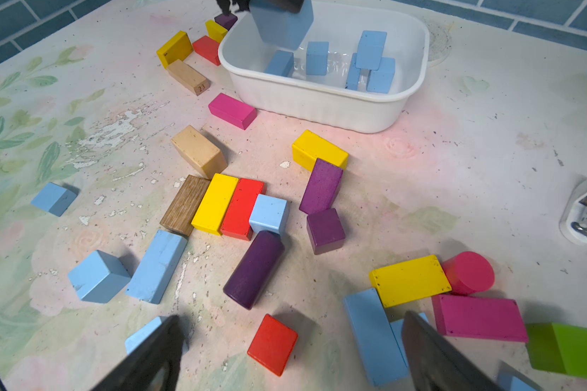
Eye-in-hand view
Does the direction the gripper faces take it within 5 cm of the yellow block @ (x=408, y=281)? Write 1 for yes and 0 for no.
0
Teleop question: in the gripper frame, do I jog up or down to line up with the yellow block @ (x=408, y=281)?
down
